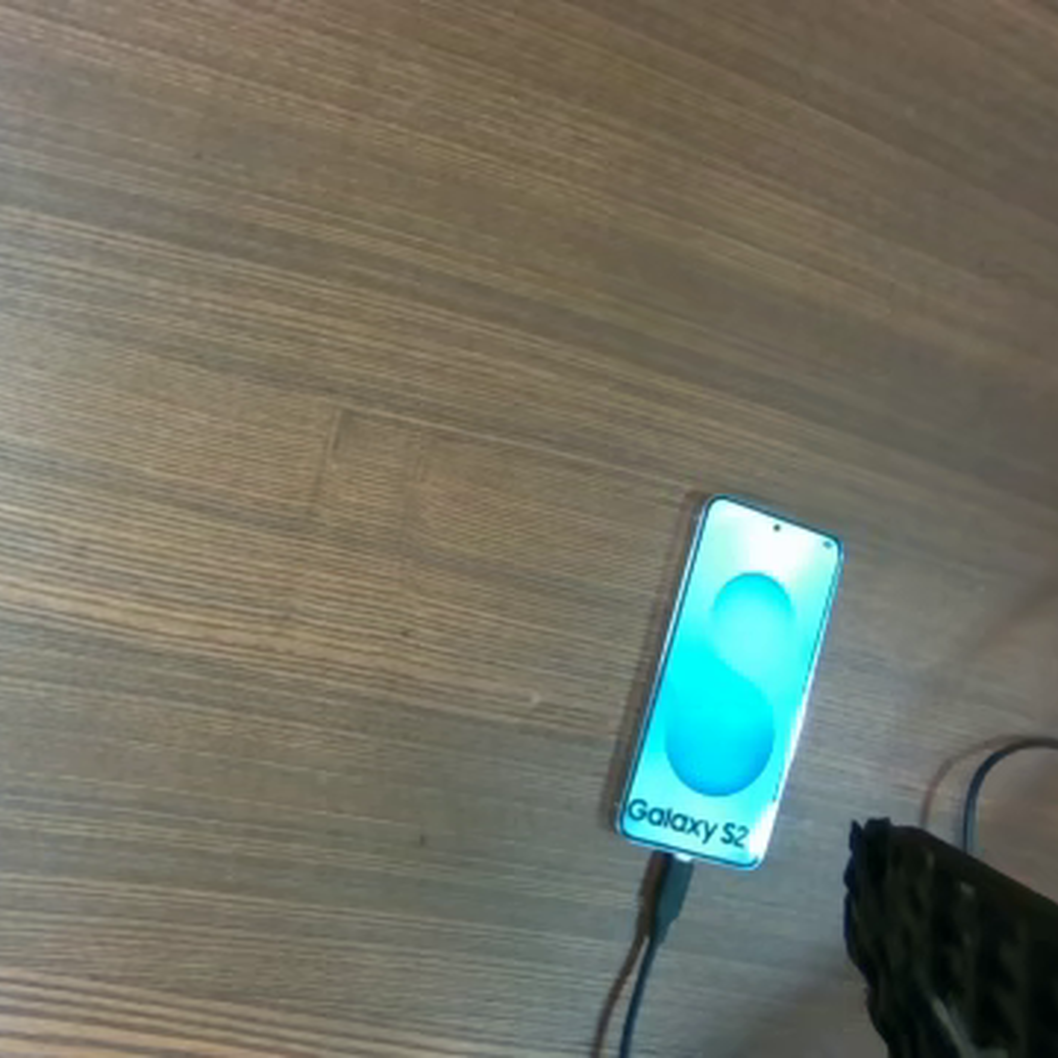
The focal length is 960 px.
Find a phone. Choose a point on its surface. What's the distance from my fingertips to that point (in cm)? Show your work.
Where the fingertips would meet: at (413, 869), depth ~ 9.5 cm
Phone: at (724, 718), depth ~ 39.5 cm
Ahead = object depth - fingertip depth = 39.5 - 9.5 = 30.0 cm
Right of the fingertips ~ 12.6 cm
Down from the fingertips ~ 4.4 cm
Straight-line distance = sqrt(ahead**2 + right**2 + down**2) = sqrt(30.0**2 + 12.6**2 + 4.4**2) = 32.8 cm
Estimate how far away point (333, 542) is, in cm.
36.0
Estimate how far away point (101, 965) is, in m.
0.34
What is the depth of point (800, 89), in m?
0.42
